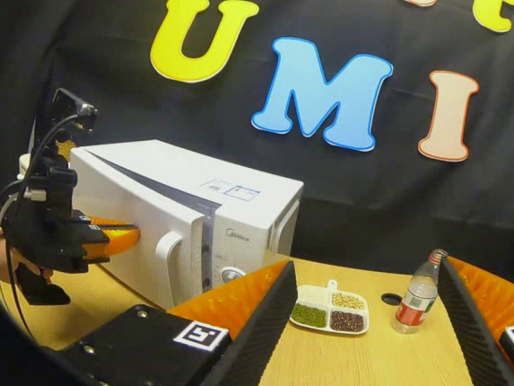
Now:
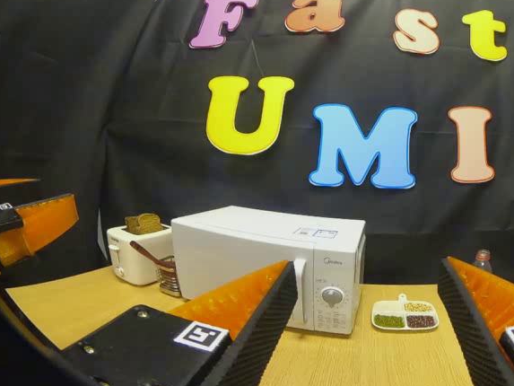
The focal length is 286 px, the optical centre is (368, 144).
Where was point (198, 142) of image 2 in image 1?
[141, 63]
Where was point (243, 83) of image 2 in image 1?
[203, 3]
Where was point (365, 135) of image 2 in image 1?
[327, 79]
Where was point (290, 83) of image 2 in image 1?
[254, 8]
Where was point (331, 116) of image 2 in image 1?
[292, 51]
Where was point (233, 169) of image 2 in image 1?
[170, 98]
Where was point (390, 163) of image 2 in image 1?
[350, 118]
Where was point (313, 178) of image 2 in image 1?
[256, 120]
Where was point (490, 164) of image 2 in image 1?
[465, 143]
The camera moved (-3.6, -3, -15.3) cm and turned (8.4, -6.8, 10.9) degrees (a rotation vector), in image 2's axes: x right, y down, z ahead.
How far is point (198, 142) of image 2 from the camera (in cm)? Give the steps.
In image 1: (141, 63)
Lens distortion: too large to triangulate
Estimated depth ~ 91.3 cm
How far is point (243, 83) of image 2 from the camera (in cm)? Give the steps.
In image 1: (203, 3)
Lens distortion: too large to triangulate
Estimated depth ~ 95.8 cm
